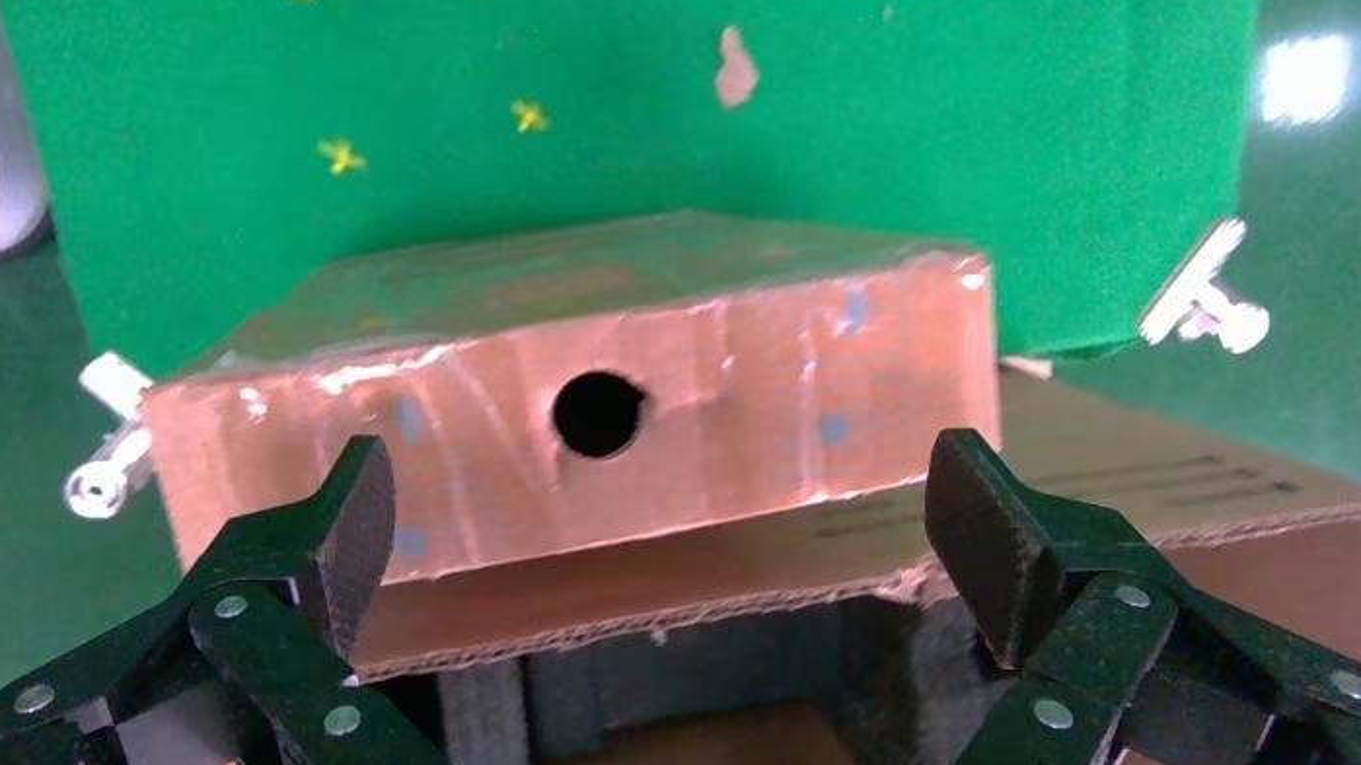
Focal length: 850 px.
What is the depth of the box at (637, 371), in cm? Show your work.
True span ≈ 17.6 cm
Edge pixels: (154, 463), (992, 305)
Apparent span = √((992 − 154)² + (463 − 305)²) = 853 px
Depth = focal length × true span / apparent span = 850 × 17.6 / 853 = 17.5 cm
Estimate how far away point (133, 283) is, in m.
0.370
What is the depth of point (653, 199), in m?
0.385
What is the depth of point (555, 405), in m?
0.180
